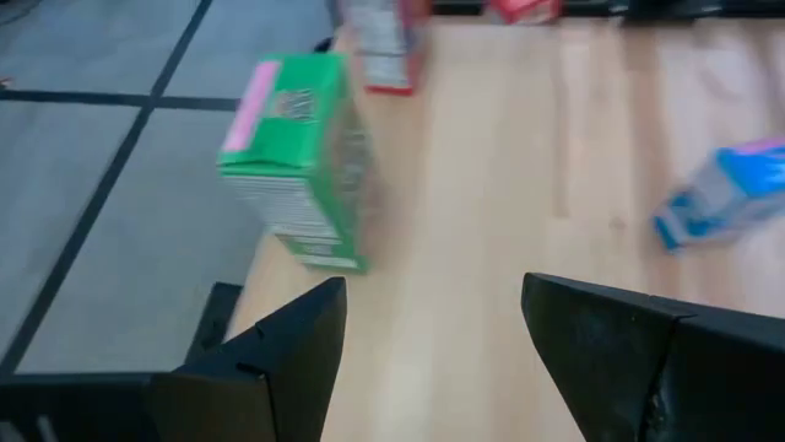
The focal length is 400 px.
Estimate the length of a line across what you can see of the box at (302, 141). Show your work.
Real size ~ 10.2 cm
Endpoints: (289, 248), (313, 55)
Size in the image = sqrt((313 - 289)**2 + (248 - 55)**2) = 194 px
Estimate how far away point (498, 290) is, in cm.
25.2
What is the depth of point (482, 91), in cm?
32.7
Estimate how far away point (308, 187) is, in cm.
16.8
